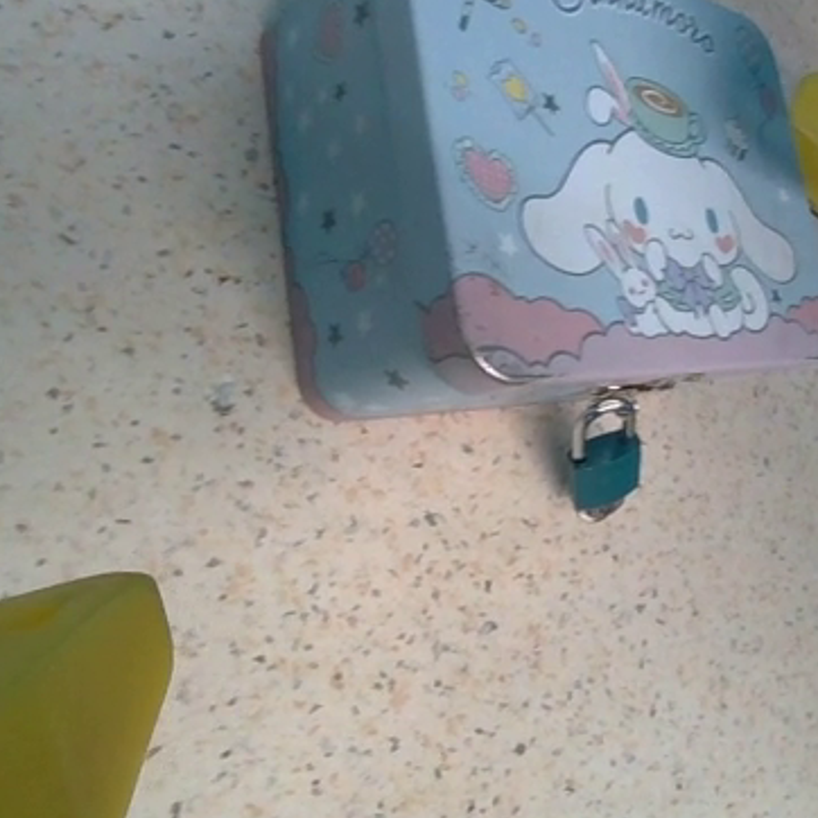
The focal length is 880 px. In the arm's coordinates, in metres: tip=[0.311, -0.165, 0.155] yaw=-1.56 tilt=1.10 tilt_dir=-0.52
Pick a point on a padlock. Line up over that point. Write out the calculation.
Padlock: pixel (602, 459)
Where the gripper would land: (72, 640)
Gap right in the image ≈ 0.144 m
Gap up in the image ≈ 0.058 m
Image right, in the arm's axes = (cos(yaw), sin(yaw)) = (cos(-1.56), sin(-1.56)) = (0.011, -1.000)
Image up, in the arm's axes = (-sin(yaw), cos(yaw)) = (1.000, 0.011)
Move = gap right × image right + gap up × image up = 0.144 × (0.011, -1.000) + 0.058 × (1.000, 0.011) = (0.060, -0.143) m
New position = tip + move = (0.311, -0.165) + (0.060, -0.143) = (0.371, -0.308) m
Length of the move = √(0.060² + (-0.143)²) = 0.155 m
Lined up before moving (within 0.02 m)? 0.155 ≥ 0.02, so no
